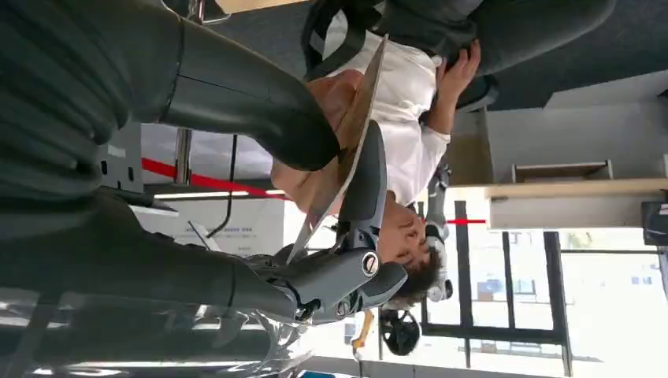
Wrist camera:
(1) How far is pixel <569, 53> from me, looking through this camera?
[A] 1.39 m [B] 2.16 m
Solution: [B] 2.16 m
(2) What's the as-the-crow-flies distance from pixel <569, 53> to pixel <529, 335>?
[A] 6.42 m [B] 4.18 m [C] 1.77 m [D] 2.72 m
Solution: [B] 4.18 m
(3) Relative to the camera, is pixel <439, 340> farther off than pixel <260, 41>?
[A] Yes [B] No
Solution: [A] Yes
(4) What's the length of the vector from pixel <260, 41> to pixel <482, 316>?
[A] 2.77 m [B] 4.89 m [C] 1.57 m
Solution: [B] 4.89 m
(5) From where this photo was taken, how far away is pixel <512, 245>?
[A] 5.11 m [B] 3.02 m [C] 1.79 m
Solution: [A] 5.11 m
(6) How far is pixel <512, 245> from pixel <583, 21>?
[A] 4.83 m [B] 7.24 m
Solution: [A] 4.83 m
